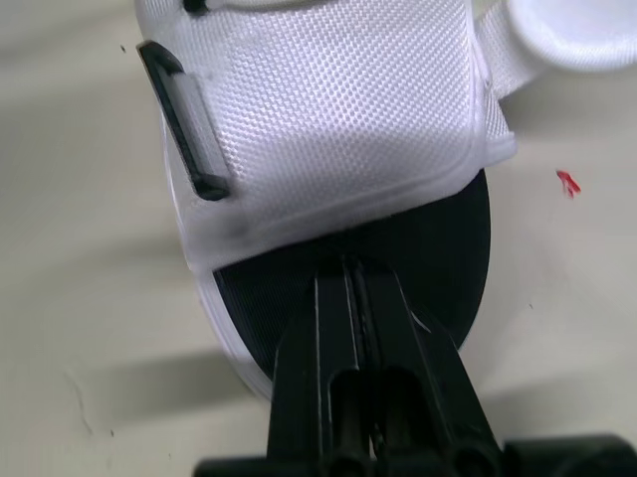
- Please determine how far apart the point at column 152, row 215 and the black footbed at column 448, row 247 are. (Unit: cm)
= 8.5
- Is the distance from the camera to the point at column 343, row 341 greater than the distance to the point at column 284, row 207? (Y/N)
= N
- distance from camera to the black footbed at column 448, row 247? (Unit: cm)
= 10.4
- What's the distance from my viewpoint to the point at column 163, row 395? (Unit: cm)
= 10.3
